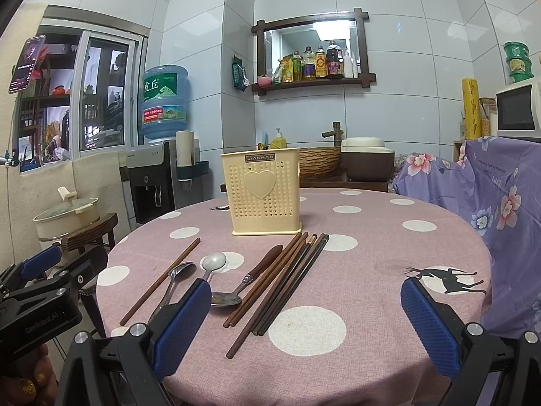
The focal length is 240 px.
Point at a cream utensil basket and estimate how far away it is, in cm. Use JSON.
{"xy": [261, 178], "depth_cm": 40.3}
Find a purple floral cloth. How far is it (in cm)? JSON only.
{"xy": [504, 197], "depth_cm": 64.8}
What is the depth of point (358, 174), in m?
0.958
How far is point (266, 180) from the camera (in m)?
0.404
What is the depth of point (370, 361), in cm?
15.3
